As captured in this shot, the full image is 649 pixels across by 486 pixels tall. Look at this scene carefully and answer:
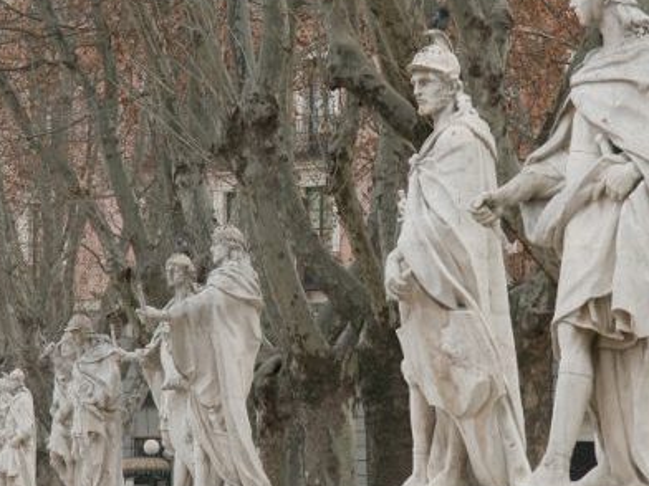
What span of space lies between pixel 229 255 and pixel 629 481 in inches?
396

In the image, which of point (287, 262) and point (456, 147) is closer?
point (456, 147)

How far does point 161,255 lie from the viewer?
84.4ft

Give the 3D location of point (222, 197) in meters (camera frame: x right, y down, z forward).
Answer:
(-2.19, -0.98, 48.93)

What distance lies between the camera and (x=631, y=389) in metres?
9.45

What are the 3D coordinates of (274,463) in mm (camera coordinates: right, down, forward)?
(-501, 2193, 22537)

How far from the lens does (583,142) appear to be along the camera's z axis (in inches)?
379

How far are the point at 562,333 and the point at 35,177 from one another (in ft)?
85.7

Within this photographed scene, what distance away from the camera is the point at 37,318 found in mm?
35623

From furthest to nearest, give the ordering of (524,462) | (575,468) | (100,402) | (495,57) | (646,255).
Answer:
1. (575,468)
2. (100,402)
3. (495,57)
4. (524,462)
5. (646,255)

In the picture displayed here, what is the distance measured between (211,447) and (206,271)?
4.00 meters

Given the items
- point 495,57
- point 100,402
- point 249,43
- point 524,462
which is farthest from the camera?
point 100,402

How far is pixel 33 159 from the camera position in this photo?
1378 inches

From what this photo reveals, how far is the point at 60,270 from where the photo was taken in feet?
120

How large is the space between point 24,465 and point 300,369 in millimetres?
13072

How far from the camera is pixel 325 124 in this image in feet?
95.6

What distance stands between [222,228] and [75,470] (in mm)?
8520

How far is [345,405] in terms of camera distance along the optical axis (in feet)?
68.5

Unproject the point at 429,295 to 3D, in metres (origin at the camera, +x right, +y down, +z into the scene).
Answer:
(0.57, 0.28, 12.33)

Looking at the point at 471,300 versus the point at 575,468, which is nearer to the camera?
the point at 471,300

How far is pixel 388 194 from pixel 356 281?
922 millimetres

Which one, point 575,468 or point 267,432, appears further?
point 575,468

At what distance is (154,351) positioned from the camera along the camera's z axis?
21904mm
